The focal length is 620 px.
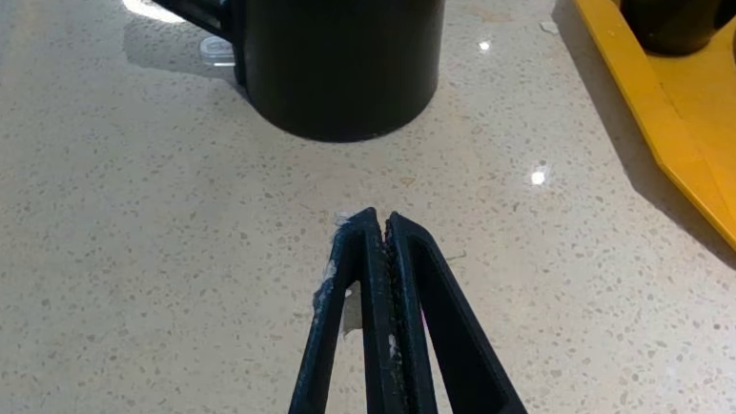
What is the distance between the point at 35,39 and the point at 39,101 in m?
0.067

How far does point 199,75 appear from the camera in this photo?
1.399 ft

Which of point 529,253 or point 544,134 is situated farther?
point 544,134

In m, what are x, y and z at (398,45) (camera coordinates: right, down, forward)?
(0.016, -0.090, 0.354)

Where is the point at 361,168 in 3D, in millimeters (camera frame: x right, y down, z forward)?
(-5, -23, 383)

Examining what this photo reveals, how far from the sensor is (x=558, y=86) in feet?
1.433

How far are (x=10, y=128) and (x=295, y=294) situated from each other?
0.740 ft

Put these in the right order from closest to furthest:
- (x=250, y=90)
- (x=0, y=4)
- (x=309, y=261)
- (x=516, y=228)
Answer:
(x=309, y=261)
(x=516, y=228)
(x=250, y=90)
(x=0, y=4)

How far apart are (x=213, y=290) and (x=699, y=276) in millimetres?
267

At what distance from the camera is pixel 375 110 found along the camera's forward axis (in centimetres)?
38.0

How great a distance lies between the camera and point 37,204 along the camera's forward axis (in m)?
0.353

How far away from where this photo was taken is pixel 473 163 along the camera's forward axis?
39.0 cm

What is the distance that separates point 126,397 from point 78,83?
9.18 inches

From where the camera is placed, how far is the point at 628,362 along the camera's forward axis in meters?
0.314

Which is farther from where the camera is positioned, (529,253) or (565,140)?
(565,140)

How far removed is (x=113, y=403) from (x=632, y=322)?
0.268 metres

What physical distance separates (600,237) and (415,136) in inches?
5.01

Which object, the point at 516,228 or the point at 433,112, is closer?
the point at 516,228

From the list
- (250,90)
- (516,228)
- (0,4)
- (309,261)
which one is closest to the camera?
(309,261)

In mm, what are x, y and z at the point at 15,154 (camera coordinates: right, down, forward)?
(-222, -34, 375)

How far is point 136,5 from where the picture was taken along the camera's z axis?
469mm

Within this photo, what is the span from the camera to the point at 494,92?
1.413ft

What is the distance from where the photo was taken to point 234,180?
0.372 m
